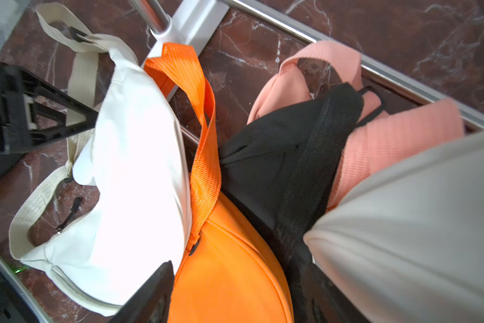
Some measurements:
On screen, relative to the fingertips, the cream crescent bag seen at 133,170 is higher.
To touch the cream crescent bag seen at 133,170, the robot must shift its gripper 9.5 centimetres left, 0.9 centimetres up and 8.4 centimetres forward.
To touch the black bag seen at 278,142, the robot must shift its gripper 3.1 centimetres right, 3.9 centimetres up and 7.1 centimetres forward.
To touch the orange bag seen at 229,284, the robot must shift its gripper 0.7 centimetres left, 8.3 centimetres down and 4.6 centimetres forward.
